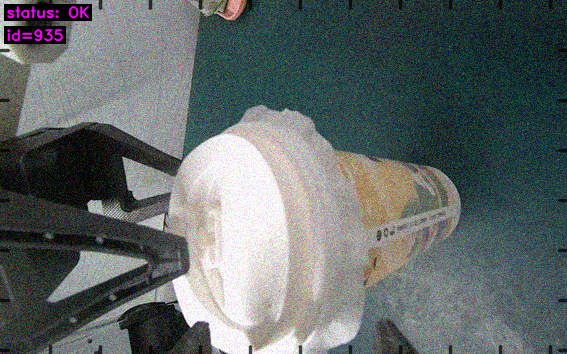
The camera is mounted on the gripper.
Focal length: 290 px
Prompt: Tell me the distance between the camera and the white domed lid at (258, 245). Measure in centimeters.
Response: Close to 10.3 cm.

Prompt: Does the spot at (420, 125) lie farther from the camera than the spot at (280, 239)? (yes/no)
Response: yes

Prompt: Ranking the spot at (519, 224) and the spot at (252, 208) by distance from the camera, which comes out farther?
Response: I'd go with the spot at (519, 224).

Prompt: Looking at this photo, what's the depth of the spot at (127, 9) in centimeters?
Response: Maybe 51.9 cm.

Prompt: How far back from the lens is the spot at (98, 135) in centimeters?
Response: It's roughly 16.6 cm from the lens.

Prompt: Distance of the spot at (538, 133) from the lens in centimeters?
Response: Close to 18.6 cm.

